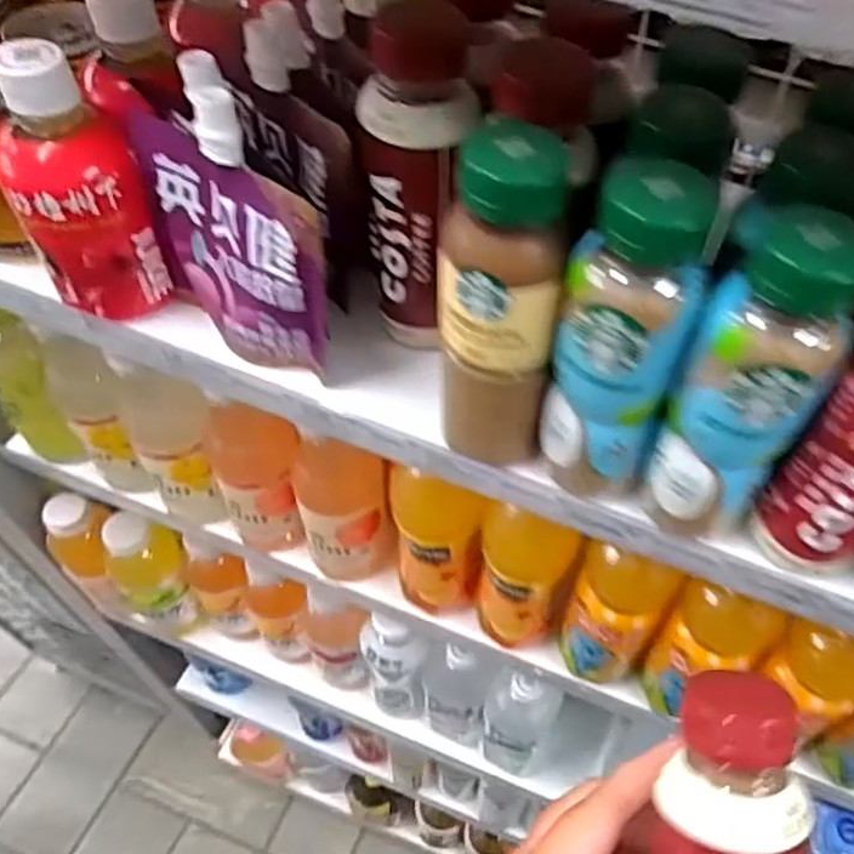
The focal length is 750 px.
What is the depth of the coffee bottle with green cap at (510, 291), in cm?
32.7
